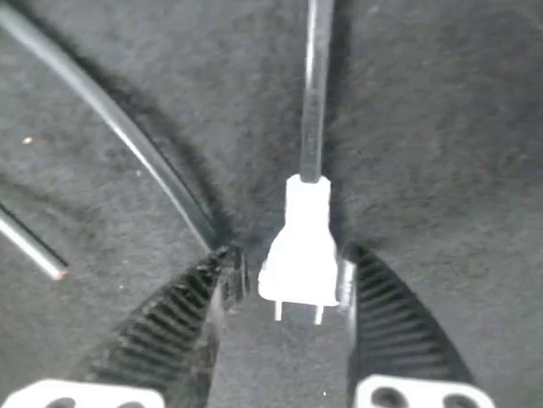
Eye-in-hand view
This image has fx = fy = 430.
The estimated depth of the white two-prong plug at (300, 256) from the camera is 11.4 centimeters.
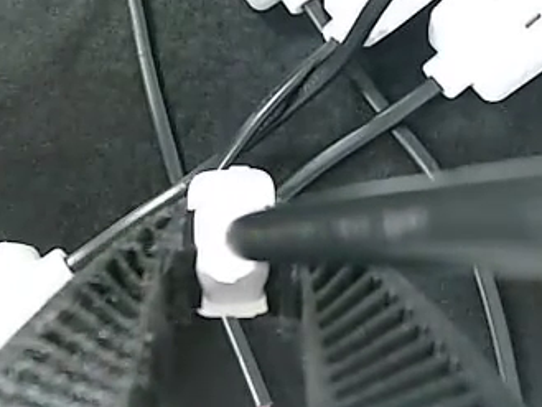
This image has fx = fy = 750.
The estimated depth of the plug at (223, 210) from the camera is 13.0 centimeters.
